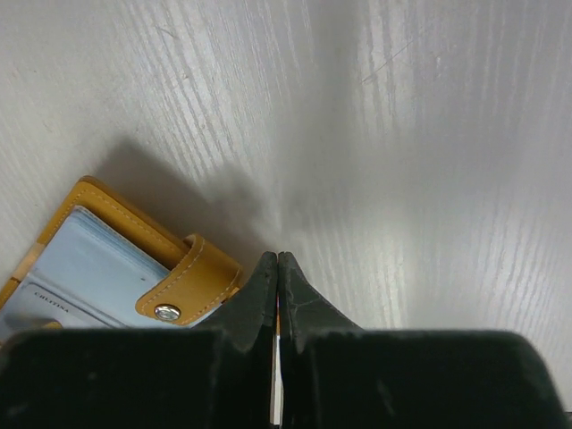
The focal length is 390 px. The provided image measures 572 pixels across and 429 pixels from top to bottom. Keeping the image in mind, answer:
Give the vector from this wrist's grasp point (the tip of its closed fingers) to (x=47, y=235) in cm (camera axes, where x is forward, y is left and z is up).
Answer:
(0.8, 9.5, 0.9)

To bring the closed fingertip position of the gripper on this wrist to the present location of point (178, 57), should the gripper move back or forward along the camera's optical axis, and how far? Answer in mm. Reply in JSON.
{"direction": "back", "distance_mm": 26}

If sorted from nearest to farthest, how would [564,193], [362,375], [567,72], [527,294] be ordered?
[362,375]
[567,72]
[564,193]
[527,294]

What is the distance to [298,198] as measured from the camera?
0.153 meters

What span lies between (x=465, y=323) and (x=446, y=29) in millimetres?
140

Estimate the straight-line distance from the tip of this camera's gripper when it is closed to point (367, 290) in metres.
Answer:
0.056

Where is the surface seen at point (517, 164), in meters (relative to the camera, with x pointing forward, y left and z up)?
(0.140, -0.084, 0.018)

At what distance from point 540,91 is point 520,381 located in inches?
4.91

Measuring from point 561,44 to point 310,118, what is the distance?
79 mm

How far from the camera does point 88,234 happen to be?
0.472 feet

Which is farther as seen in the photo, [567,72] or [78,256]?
[78,256]

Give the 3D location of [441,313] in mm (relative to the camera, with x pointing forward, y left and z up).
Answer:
(189, -76, -48)

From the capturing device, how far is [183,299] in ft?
0.454

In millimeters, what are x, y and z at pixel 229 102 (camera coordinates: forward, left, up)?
(132, 19, 38)

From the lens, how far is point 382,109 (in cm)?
13.1

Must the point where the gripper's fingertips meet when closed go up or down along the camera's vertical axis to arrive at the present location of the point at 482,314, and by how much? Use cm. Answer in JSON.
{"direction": "down", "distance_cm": 3.1}

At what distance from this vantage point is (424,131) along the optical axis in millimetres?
135

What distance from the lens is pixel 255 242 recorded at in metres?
0.168

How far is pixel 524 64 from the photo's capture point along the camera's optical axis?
12.0cm

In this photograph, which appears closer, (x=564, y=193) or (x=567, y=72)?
(x=567, y=72)

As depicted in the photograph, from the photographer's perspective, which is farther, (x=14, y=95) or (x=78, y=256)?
(x=78, y=256)

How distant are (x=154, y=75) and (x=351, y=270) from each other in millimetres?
113

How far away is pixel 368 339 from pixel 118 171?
14.1cm

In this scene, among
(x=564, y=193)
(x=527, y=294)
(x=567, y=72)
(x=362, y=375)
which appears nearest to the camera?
(x=362, y=375)

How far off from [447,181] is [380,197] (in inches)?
0.99

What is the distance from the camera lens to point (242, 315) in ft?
0.278

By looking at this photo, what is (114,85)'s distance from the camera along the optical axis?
13.0cm
